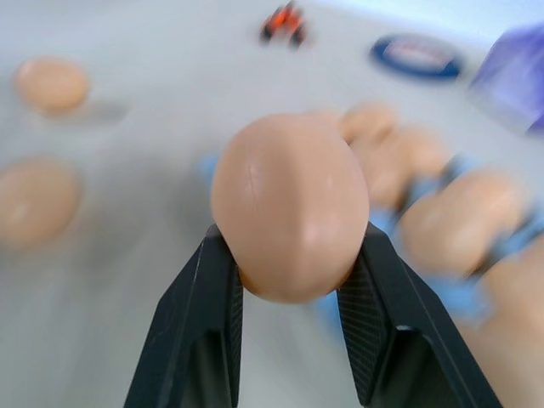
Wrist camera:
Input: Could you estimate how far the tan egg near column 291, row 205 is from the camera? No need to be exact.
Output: I'd say 7 centimetres.
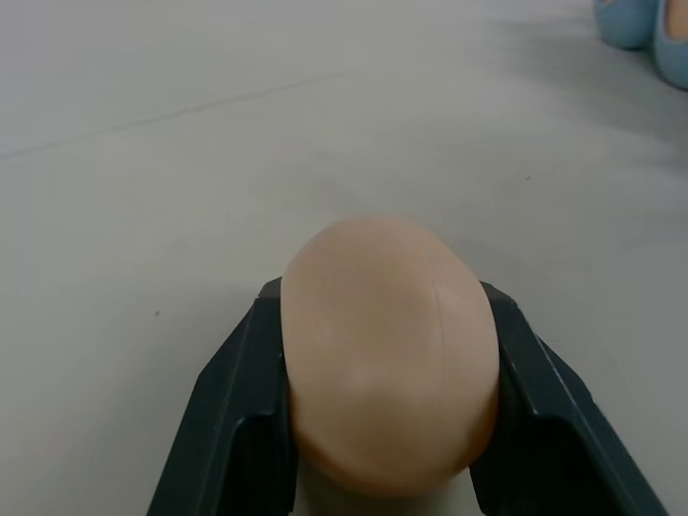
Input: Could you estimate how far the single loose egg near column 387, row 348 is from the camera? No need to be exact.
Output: I'd say 6 centimetres.
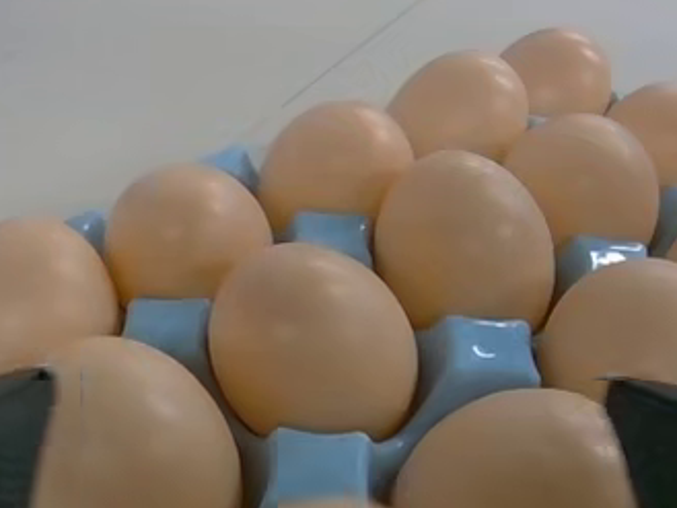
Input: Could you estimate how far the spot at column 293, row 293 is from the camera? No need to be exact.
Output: I'd say 15 centimetres.
